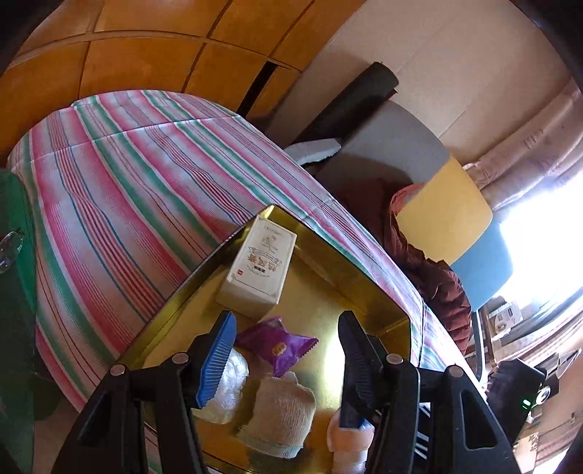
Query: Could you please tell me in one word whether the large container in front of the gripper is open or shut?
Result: Open
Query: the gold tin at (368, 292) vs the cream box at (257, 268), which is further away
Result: The gold tin.
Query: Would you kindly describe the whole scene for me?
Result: A gold-coloured container holding a small pale box, a purple packet and some whitish rolled or wrapped items rests on a striped cloth. Black gripper fingers reach in from the bottom of the picture. Orange-brown panels are visible at the top left, and bright light comes in from the right.
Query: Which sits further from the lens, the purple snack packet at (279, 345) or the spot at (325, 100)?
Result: The spot at (325, 100).
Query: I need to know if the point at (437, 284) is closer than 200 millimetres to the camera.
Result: No.
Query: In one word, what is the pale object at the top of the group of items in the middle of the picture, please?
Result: Box
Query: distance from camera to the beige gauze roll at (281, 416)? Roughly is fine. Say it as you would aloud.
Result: One hundred forty-two millimetres.
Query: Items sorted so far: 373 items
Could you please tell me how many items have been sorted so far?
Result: 373 items
